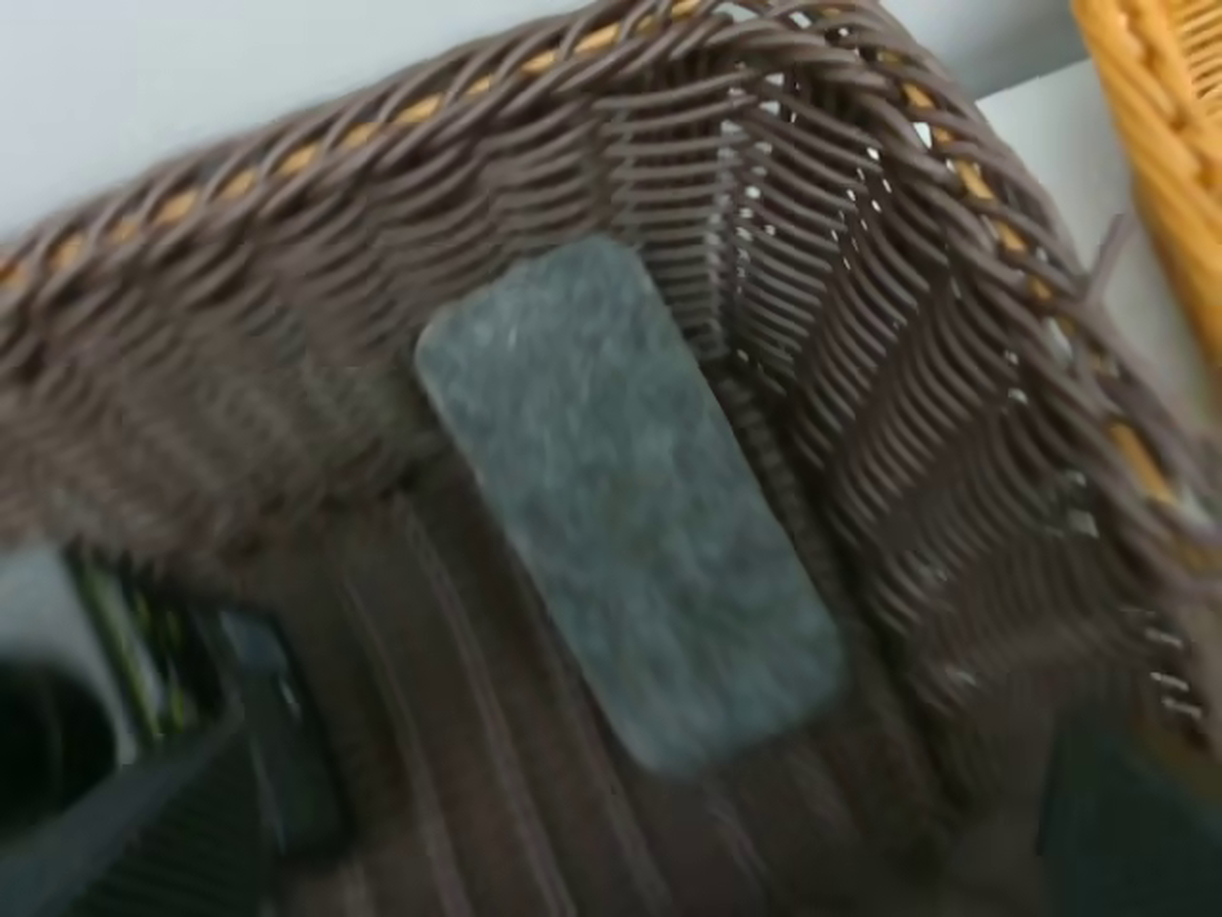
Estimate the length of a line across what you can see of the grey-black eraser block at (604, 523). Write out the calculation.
Physical span ≈ 5.8 cm
Endpoints: (525, 566), (740, 450)
Span in the image = √((740 - 525)² + (566 - 450)²) = 244 px
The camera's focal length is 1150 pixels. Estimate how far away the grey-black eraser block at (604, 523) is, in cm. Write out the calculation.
Distance from the camera = focal length · physical span / span in the image = 1150 · 5.8 / 244 = 27.3 cm
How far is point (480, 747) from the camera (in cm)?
28.2
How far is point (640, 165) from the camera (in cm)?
24.6
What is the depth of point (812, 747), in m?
0.277
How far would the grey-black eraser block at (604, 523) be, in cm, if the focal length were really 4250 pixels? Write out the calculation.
Distance from the camera = focal length · physical span / span in the image = 4250 · 5.8 / 244 = 101.0 cm
